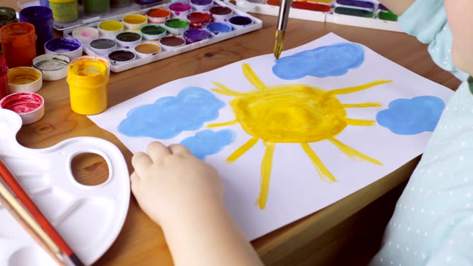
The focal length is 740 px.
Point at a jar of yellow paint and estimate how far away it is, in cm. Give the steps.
Pixel: (88, 86)
Edge pixels: (87, 58), (90, 114)
Size in the image = sqrt((90 - 87)^2 + (114 - 58)^2) = 56 px
Real size: about 4.5 cm
Distance = focal length * real size / size in the image = 740 * 4.5 / 56 = 59.5 cm
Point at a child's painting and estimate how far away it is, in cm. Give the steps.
Pixel: (289, 125)
Edge pixels: (99, 125), (439, 115)
Size in the image = sqrt((439 - 99)^2 + (125 - 115)^2) = 340 px
Real size: about 27.7 cm
Distance = focal length * real size / size in the image = 740 * 27.7 / 340 = 60.3 cm
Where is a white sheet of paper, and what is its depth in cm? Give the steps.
Pixel: (291, 156)
Edge pixels: (101, 127), (446, 102)
Size in the image = sqrt((446 - 101)^2 + (127 - 102)^2) = 346 px
Real size: about 26.9 cm
Distance = focal length * real size / size in the image = 740 * 26.9 / 346 = 57.5 cm
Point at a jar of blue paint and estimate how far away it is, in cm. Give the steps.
Pixel: (39, 24)
Edge pixels: (33, 6), (44, 52)
Size in the image = sqrt((44 - 33)^2 + (52 - 6)^2) = 47 px
Real size: about 4.2 cm
Distance = focal length * real size / size in the image = 740 * 4.2 / 47 = 66.1 cm
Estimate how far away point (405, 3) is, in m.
0.668
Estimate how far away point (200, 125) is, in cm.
59.1
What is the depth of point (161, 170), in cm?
52.4
